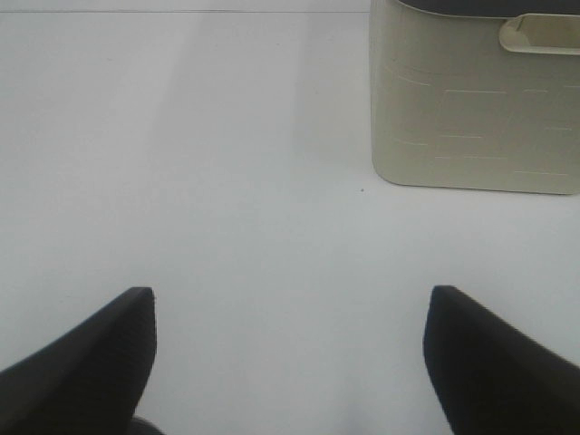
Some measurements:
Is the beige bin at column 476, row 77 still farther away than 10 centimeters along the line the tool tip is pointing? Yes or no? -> Yes
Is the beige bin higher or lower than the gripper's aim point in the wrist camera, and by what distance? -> 3.7 centimeters up
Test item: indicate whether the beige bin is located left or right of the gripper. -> Right
